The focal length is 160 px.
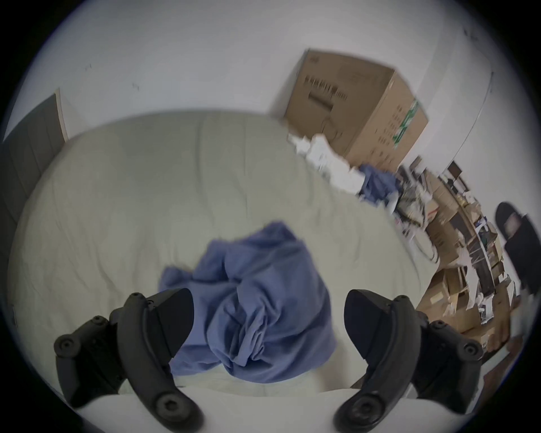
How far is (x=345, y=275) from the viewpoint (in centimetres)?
32.3

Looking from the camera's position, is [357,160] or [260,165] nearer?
[260,165]

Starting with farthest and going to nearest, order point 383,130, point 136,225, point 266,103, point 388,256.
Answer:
1. point 266,103
2. point 383,130
3. point 388,256
4. point 136,225

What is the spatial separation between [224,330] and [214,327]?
1.6 centimetres

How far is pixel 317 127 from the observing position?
2.263 feet

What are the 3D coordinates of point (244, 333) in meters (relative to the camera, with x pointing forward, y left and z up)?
(0.188, 0.037, -0.166)

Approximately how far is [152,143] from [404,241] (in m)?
0.987

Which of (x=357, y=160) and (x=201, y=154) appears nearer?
(x=201, y=154)

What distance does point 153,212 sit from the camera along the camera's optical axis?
278 mm

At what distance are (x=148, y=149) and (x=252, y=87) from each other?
0.698m

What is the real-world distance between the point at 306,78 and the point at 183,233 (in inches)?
38.50

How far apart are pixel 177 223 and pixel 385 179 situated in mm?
853

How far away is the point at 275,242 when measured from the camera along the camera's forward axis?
12.25 inches

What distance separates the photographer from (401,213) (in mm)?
579

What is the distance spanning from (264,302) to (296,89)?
42.76 inches

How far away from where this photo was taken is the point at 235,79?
65.9 centimetres

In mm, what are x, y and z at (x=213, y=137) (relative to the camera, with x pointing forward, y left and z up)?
(516, 208, 291)

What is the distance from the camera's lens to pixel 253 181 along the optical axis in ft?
1.376

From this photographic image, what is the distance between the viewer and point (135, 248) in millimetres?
224

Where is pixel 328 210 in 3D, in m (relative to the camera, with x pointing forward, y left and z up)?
(0.438, -0.165, 0.020)

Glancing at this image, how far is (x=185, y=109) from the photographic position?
0.674m

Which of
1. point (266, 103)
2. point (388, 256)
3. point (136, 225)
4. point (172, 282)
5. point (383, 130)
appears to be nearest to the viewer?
point (172, 282)

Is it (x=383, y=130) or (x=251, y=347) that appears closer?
(x=251, y=347)
